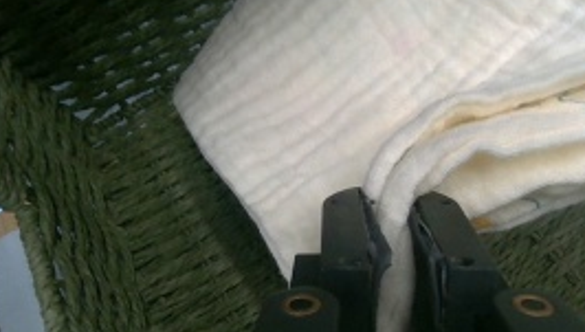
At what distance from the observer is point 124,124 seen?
27.4 cm

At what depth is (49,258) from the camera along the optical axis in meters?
0.168

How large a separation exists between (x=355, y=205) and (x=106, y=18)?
0.179 m

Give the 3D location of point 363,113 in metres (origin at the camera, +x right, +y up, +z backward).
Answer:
(0.022, 0.016, -0.145)

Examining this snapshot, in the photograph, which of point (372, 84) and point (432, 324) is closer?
point (432, 324)

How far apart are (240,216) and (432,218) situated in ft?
0.486

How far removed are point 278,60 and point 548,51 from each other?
3.62 inches

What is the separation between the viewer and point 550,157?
101mm

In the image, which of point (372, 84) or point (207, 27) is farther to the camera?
point (207, 27)

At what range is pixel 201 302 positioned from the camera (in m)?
0.212

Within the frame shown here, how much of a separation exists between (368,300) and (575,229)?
151mm

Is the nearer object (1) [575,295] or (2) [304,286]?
(2) [304,286]

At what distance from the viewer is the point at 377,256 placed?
0.085m

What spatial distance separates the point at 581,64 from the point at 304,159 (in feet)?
0.259

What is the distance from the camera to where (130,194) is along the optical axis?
249 mm

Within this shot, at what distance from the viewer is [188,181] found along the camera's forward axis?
9.66 inches

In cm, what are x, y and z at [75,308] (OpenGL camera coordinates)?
(-7.1, -4.8, -16.3)

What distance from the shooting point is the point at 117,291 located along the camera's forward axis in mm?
197

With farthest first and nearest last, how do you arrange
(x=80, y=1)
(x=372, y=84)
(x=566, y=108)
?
1. (x=80, y=1)
2. (x=372, y=84)
3. (x=566, y=108)

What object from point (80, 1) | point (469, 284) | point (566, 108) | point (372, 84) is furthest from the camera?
point (80, 1)

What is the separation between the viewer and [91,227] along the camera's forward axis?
0.694ft

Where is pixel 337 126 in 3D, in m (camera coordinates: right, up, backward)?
(0.014, 0.012, -0.149)

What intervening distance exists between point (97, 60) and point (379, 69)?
0.156 meters
